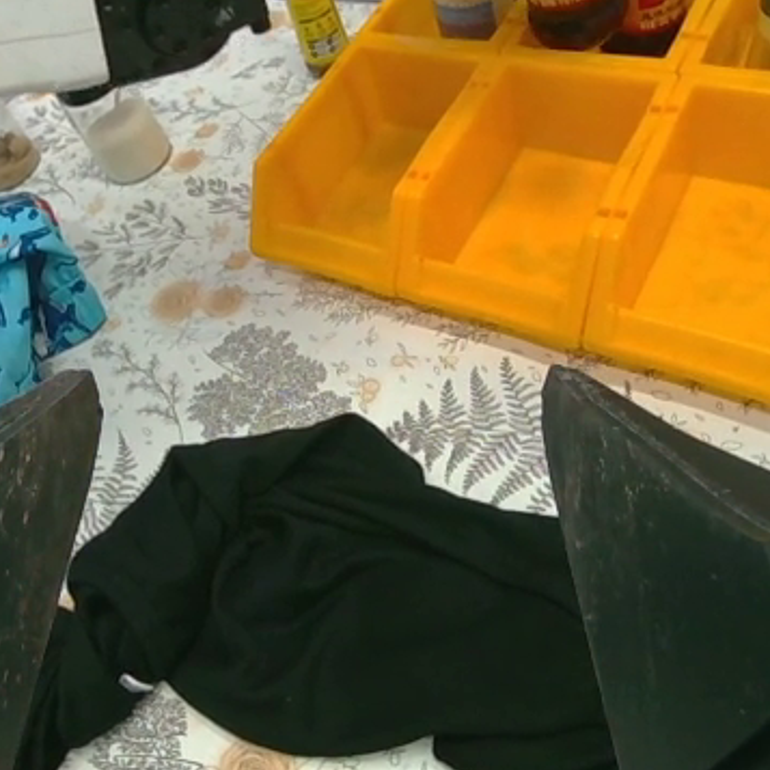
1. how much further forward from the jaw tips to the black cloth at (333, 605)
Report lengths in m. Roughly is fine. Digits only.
0.07
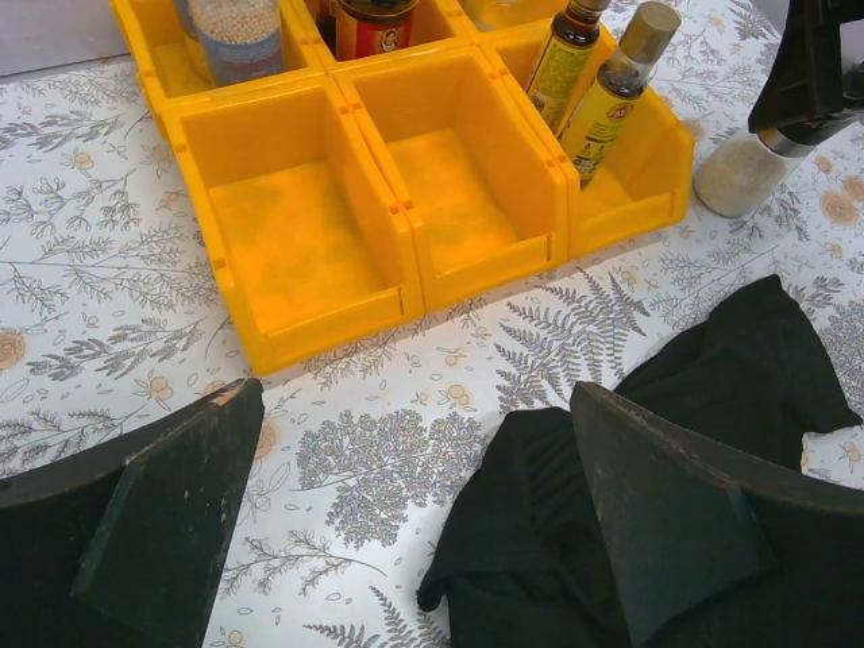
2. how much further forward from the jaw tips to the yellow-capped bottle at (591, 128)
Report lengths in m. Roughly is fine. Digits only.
0.29
